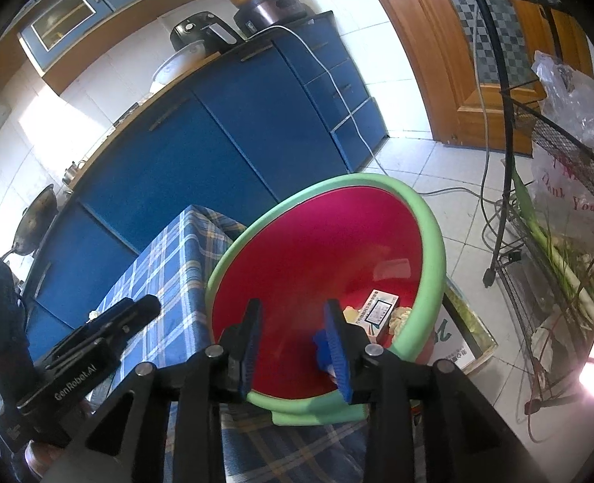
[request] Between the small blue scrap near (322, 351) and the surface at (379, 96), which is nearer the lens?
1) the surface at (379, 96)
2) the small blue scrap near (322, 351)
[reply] 2
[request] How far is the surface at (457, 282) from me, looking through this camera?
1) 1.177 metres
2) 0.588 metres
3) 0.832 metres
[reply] 2
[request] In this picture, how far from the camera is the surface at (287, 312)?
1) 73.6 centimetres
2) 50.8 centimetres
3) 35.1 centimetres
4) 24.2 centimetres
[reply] 3
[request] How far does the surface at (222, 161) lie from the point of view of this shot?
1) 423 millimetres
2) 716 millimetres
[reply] 2
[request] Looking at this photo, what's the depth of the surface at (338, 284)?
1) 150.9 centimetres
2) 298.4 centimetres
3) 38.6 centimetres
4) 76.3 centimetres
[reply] 3
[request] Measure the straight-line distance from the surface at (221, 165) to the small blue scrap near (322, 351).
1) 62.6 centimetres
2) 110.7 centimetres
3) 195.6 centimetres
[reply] 1
